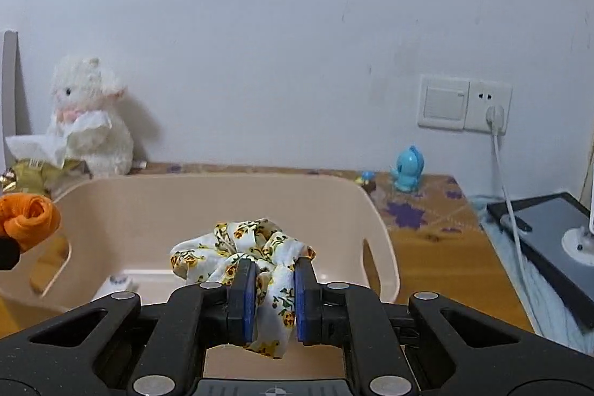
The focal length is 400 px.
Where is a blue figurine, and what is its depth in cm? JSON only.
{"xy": [409, 168], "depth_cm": 60.3}
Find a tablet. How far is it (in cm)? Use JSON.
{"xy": [555, 225], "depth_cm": 55.1}
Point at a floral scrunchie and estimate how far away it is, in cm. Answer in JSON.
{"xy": [240, 246], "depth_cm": 14.5}
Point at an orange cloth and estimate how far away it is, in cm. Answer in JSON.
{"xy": [20, 219], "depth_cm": 18.6}
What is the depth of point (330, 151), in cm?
69.7
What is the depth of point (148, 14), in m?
0.636
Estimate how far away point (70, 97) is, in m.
0.597
